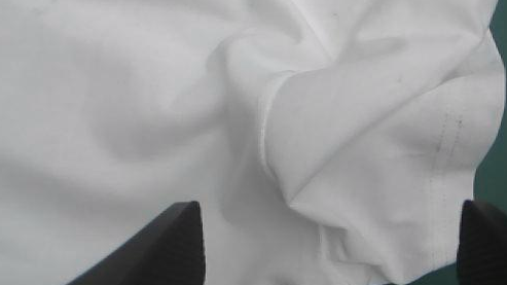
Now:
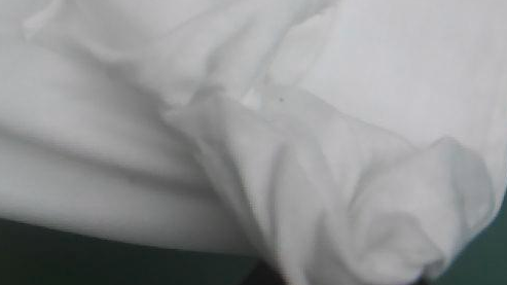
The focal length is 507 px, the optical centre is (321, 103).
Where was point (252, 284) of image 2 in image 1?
on the gripper
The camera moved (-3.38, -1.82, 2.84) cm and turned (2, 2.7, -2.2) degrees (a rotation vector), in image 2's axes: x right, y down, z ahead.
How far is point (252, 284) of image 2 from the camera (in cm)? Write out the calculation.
In image 1: it moves with the camera, so can't triangulate
Depth ≈ 8.3 cm
